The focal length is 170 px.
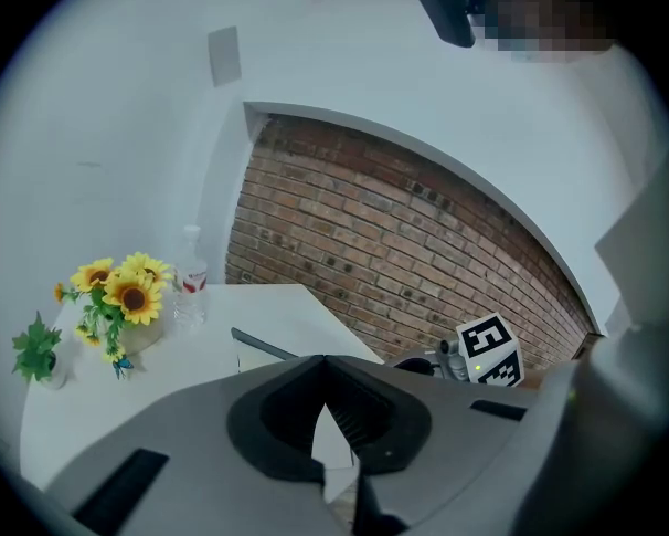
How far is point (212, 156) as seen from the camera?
460mm

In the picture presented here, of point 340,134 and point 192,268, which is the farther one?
point 340,134

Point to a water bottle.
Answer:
(190, 284)

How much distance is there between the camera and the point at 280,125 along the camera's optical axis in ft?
1.918

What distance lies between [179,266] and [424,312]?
875 millimetres

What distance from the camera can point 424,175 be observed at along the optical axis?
58.2cm

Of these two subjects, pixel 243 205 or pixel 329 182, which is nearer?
pixel 329 182

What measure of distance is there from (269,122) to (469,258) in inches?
42.80

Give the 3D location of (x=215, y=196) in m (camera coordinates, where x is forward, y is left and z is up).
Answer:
(0.561, 0.481, 0.297)

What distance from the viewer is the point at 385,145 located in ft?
1.870

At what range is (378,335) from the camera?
765mm

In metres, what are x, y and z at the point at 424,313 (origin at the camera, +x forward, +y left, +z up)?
(0.715, -0.423, -0.211)

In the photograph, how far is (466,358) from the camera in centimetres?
15.0

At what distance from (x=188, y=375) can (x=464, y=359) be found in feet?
1.406

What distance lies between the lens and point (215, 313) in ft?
1.216

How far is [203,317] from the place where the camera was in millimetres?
327

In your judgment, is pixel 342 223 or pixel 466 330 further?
pixel 342 223

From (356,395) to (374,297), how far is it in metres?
0.678
